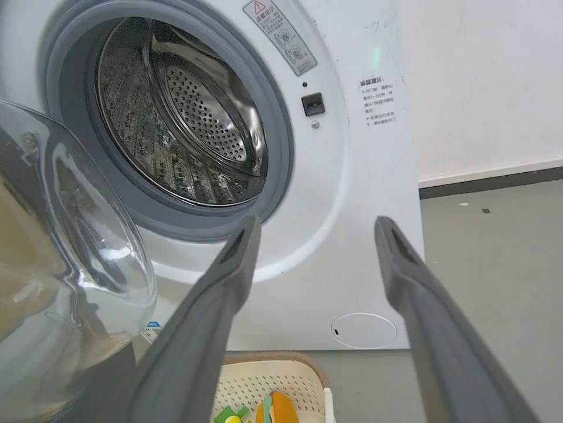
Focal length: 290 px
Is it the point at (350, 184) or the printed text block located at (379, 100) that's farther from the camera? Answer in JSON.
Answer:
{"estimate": "point at (350, 184)"}
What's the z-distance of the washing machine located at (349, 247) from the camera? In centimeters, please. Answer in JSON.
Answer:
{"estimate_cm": 39.0}
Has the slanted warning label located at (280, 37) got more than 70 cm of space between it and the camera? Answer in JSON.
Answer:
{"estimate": false}
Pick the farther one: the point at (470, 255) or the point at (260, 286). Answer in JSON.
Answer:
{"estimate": "point at (470, 255)"}
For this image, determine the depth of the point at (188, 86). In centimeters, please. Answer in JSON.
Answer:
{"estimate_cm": 73.8}
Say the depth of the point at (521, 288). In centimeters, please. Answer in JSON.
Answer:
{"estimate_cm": 53.3}
